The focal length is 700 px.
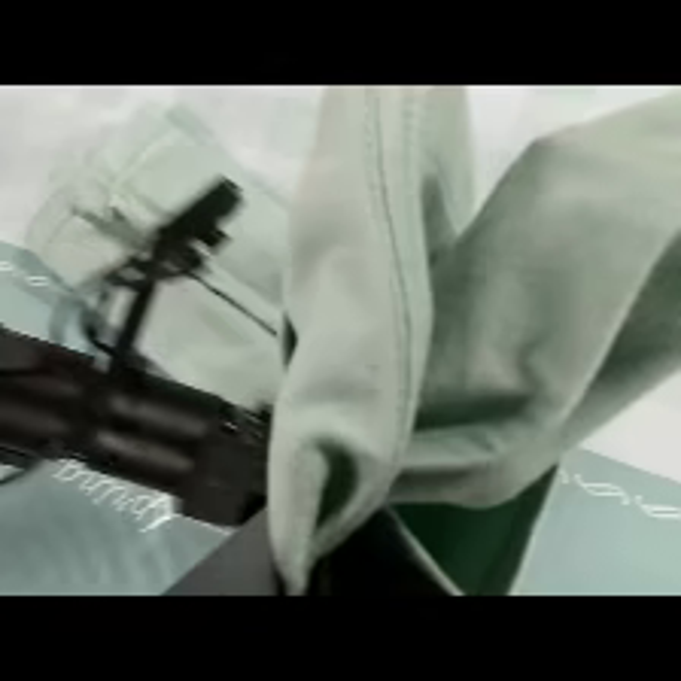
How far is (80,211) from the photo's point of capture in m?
0.517

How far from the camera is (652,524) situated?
0.396 meters

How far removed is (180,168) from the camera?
502 millimetres

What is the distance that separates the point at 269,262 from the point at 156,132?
0.140 m

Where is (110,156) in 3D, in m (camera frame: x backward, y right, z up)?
(-0.520, -0.137, 0.166)

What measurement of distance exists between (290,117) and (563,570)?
342 millimetres

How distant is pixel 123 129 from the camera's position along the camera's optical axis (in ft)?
1.713

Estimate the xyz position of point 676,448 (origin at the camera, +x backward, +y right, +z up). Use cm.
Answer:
(-39.7, 21.6, -3.9)

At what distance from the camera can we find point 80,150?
532 millimetres

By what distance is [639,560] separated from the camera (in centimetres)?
39.5

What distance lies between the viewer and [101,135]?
527 millimetres

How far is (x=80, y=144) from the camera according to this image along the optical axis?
0.532m

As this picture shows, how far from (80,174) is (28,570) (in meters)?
0.293

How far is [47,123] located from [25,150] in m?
0.027

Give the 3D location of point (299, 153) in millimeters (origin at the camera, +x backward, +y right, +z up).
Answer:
(-479, 3, 155)

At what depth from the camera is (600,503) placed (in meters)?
0.405

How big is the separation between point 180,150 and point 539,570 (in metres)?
0.371

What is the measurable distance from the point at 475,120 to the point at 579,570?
0.930ft
